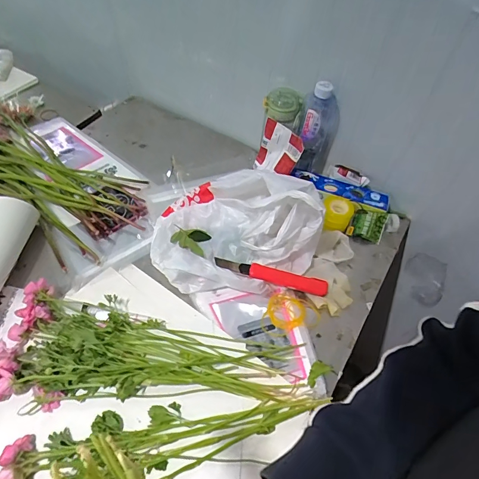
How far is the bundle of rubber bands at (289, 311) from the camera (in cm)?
65.2
